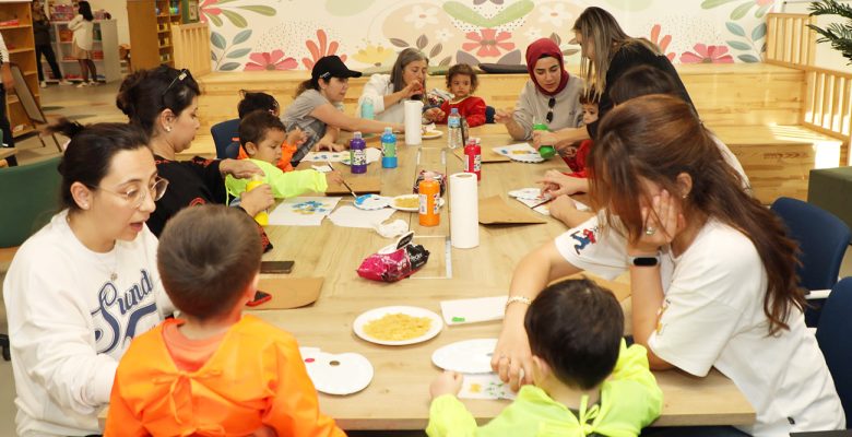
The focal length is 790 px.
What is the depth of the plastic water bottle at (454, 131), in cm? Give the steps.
Endpoints: (454, 108), (456, 149)
Physical size ≈ 22.0 cm
Apparent size = √((456 − 454)² + (149 − 108)²) = 41 px
Depth = focal length × physical size / apparent size = 790 × 22.0 / 41 = 423.9 cm
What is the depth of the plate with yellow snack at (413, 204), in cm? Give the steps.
Endpoints: (390, 202), (445, 202)
Physical size ≈ 20.9 cm
Apparent size = 445 − 390 = 55 px
Depth = focal length × physical size / apparent size = 790 × 20.9 / 55 = 300.2 cm
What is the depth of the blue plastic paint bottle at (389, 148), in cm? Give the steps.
Endpoints: (388, 127), (389, 168)
Physical size ≈ 19.4 cm
Apparent size = √((389 − 388)² + (168 − 127)²) = 41 px
Depth = focal length × physical size / apparent size = 790 × 19.4 / 41 = 373.8 cm
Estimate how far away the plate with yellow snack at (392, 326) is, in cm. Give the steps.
Endpoints: (352, 326), (443, 326)
Physical size ≈ 21.4 cm
Apparent size = 443 − 352 = 91 px
Depth = focal length × physical size / apparent size = 790 × 21.4 / 91 = 185.8 cm
